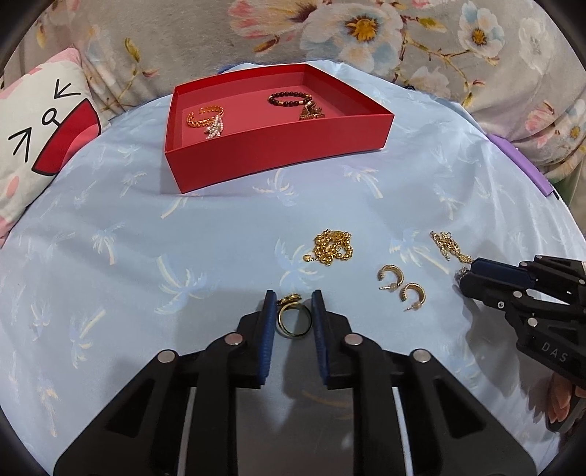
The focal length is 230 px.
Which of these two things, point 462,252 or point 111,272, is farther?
point 462,252

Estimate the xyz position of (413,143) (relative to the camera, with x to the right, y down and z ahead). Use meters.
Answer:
(0.172, -0.135, 0.271)

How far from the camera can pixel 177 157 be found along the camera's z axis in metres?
0.163

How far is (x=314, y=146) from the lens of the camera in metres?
0.212

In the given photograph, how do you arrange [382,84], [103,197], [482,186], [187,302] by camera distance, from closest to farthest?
[187,302]
[103,197]
[482,186]
[382,84]

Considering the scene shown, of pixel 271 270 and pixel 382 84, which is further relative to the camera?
pixel 382 84

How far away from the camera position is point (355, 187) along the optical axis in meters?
0.203

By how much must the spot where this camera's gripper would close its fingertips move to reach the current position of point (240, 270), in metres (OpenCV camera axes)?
(-0.034, -0.013, 0.012)

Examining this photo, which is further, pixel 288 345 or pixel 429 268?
pixel 429 268

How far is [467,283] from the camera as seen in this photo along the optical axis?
0.125 meters

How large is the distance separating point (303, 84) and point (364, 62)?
16.0 centimetres

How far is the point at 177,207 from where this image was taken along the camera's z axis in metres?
0.180

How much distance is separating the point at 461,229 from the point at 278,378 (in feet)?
0.658

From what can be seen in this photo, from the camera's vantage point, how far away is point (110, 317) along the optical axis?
0.110 m

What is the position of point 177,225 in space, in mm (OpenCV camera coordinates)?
(-94, -10, 166)

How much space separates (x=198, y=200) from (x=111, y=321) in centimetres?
12.5

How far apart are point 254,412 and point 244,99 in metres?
0.403

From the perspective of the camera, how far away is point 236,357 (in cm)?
7.1

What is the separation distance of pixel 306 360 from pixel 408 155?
0.868 ft

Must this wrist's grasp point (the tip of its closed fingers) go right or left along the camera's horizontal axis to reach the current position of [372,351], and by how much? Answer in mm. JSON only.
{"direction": "right", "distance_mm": 28}

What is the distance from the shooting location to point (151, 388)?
51mm

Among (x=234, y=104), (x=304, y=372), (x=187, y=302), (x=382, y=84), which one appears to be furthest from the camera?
(x=382, y=84)

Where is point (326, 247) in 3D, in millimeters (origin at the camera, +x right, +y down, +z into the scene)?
(23, 7, 156)

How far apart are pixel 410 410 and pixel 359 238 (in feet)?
0.418

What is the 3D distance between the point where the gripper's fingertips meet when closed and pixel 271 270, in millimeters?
23

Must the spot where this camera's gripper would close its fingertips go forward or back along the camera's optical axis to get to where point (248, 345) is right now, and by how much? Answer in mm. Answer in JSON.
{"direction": "back", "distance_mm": 53}

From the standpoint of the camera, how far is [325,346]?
0.076 metres
